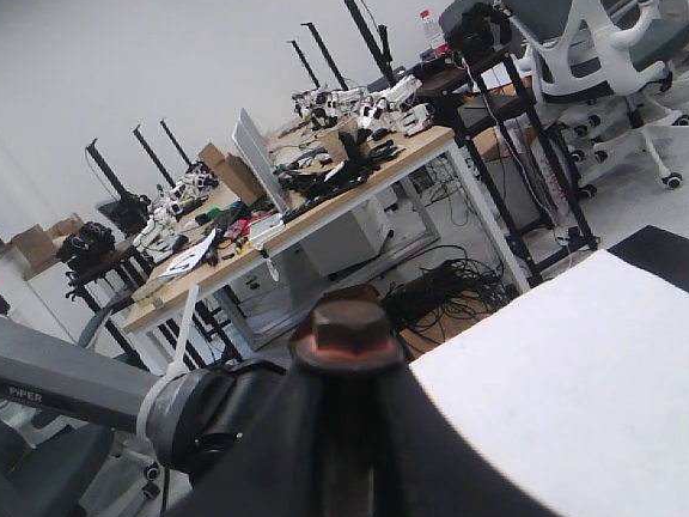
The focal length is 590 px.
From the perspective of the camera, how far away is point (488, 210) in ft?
6.436

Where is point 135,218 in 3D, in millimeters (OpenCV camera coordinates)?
(-1078, -208, 3032)

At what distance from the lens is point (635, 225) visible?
220.0cm

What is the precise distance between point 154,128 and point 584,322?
14.627 feet

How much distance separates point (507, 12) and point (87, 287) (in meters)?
2.223

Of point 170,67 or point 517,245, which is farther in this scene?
point 170,67

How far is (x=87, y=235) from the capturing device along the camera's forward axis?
268.7 cm

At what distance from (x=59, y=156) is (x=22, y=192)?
40.3cm

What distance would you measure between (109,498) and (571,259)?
2160mm

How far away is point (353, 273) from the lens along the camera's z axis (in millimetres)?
3320

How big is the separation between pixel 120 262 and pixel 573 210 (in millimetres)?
1911

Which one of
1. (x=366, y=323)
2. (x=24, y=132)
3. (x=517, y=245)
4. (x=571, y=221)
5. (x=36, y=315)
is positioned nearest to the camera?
(x=366, y=323)

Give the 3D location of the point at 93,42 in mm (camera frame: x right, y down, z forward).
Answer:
(-1867, -1610, 4340)

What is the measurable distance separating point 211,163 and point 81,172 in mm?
2885

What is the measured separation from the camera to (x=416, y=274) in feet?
9.570

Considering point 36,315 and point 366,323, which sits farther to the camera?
point 36,315

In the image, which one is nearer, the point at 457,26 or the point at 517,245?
the point at 457,26

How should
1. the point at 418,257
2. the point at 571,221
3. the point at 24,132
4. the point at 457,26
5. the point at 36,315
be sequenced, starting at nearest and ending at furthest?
1. the point at 457,26
2. the point at 571,221
3. the point at 418,257
4. the point at 36,315
5. the point at 24,132

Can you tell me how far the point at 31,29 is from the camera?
4.242 meters

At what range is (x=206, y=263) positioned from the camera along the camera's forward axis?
2002mm

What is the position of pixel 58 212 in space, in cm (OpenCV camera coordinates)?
(-229.3, -37.1, 472.1)

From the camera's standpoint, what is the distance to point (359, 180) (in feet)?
6.084

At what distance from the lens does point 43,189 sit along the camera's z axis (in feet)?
15.252
